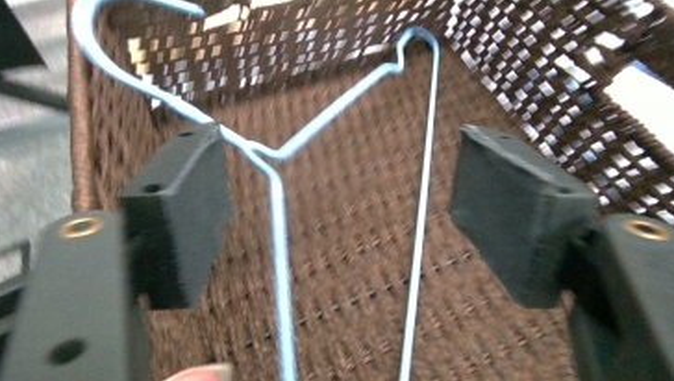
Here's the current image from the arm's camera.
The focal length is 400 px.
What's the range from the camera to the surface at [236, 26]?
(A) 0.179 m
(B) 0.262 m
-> (B) 0.262 m
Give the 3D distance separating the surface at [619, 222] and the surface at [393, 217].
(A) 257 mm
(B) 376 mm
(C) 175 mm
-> (C) 175 mm
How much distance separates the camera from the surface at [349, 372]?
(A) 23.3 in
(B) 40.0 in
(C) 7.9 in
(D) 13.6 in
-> (C) 7.9 in
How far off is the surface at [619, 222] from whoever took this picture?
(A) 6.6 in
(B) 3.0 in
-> (B) 3.0 in
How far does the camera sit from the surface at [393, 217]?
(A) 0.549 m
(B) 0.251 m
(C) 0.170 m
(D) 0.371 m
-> (B) 0.251 m
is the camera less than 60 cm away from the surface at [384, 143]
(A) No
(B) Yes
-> (B) Yes
